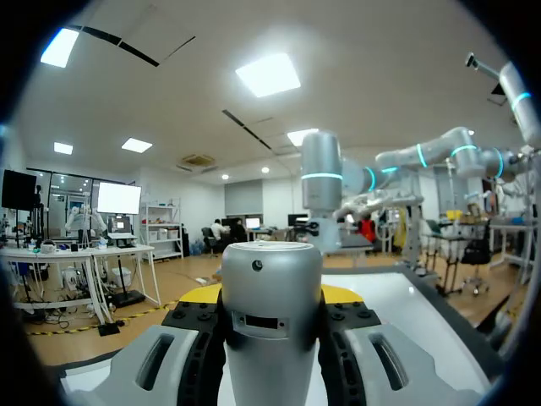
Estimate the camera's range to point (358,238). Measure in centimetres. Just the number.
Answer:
201.0
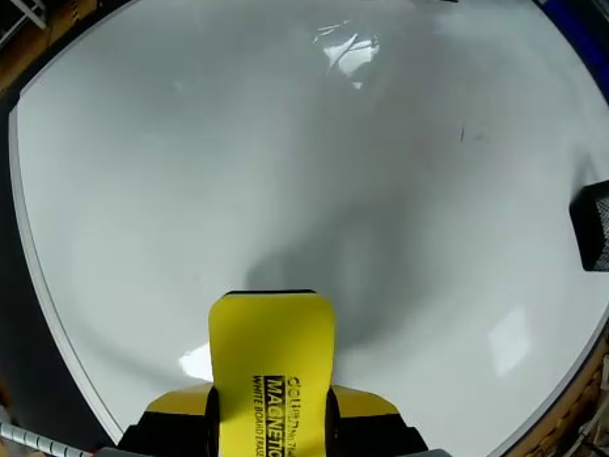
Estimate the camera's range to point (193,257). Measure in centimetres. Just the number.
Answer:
15.1
